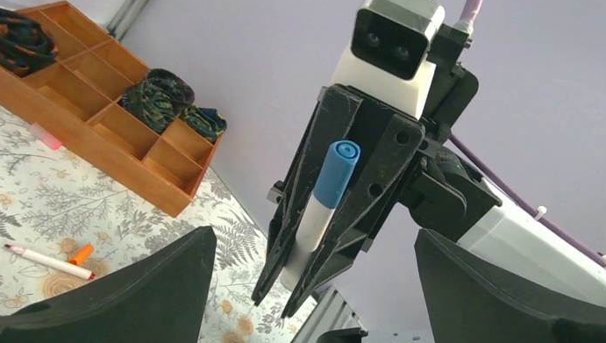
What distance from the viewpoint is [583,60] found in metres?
0.58

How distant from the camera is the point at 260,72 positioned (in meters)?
0.78

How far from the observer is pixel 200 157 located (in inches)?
27.98

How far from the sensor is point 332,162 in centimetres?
14.8

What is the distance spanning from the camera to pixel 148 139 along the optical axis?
61.6cm

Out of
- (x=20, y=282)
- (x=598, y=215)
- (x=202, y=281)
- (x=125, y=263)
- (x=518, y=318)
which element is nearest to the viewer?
(x=518, y=318)

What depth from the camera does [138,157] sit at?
0.62 meters

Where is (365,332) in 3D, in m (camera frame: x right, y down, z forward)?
(0.078, 0.201, 0.457)

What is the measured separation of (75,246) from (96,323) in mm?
440

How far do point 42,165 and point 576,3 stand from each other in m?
0.80

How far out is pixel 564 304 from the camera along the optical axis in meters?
0.07

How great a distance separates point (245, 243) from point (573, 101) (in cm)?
60.2

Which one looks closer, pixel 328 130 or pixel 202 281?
pixel 202 281

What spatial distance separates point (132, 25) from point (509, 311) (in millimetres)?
961

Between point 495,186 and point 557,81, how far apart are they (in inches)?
14.73

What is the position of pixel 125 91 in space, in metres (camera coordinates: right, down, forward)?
(-0.280, -0.126, 0.617)

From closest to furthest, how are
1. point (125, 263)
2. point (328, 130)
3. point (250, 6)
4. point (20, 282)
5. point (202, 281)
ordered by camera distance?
point (202, 281), point (328, 130), point (20, 282), point (125, 263), point (250, 6)

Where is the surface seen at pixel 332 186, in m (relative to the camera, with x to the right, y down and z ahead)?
(0.012, 0.006, 0.155)

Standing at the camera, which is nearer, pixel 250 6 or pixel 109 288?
pixel 109 288

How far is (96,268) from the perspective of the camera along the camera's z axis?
1.457 ft

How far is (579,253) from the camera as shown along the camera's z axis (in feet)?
1.13

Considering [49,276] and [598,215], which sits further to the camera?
[598,215]

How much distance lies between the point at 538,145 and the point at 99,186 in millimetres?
687
